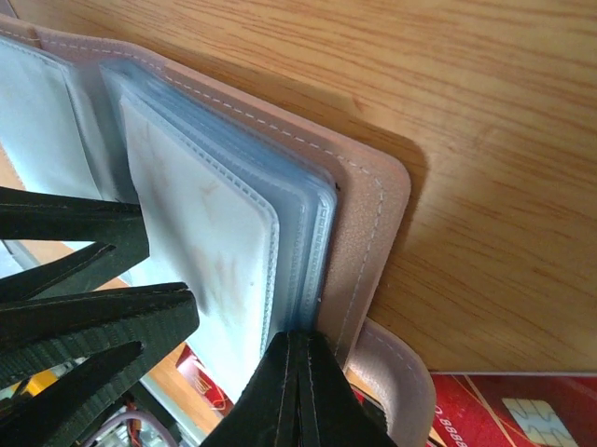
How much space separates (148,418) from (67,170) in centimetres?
33.1

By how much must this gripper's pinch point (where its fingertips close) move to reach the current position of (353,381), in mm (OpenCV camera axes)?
(15, 9, 2)

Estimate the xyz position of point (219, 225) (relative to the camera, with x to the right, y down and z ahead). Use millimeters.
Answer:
(-16, 1, 78)

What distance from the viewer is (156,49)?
0.083 m

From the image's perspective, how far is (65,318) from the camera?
0.238 feet

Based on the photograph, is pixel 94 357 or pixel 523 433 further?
pixel 94 357

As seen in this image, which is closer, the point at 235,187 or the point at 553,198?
the point at 553,198

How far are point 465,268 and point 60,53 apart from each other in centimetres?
10.7

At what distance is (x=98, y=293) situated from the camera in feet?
0.266

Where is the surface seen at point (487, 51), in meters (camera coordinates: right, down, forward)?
(0.023, -0.020, 0.043)

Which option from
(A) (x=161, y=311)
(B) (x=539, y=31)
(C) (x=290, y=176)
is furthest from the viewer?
(A) (x=161, y=311)

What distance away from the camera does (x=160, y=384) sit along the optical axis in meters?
0.310

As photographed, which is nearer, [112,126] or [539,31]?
[539,31]

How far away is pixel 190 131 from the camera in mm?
73

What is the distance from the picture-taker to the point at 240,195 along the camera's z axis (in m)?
0.068

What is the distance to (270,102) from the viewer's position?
0.069 m

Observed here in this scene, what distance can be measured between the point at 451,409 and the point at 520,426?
13mm

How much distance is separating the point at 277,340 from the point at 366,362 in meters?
0.021

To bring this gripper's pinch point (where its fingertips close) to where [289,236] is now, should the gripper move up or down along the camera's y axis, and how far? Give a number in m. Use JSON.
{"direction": "up", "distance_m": 0.031}

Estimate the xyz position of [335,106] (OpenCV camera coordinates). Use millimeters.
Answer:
(6, -19, 60)

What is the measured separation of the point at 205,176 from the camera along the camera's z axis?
7.3cm

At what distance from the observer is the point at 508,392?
6.7 centimetres

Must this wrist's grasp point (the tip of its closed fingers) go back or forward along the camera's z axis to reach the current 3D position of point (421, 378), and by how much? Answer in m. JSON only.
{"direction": "back", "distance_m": 0.020}

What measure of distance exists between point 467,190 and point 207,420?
26.8 centimetres

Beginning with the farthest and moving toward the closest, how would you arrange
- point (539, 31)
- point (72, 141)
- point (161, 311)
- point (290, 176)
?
point (72, 141), point (161, 311), point (290, 176), point (539, 31)

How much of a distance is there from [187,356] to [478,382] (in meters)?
0.168

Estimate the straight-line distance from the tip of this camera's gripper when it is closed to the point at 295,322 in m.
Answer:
0.016
